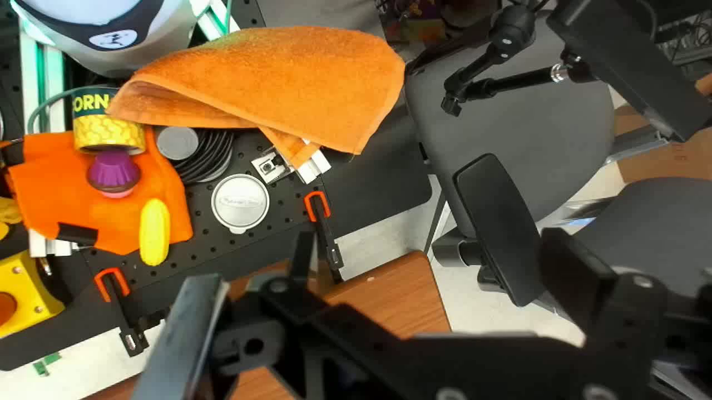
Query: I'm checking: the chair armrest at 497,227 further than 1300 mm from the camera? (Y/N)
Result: N
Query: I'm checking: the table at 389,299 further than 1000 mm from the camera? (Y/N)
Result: N
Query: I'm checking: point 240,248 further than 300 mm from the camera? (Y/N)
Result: Y
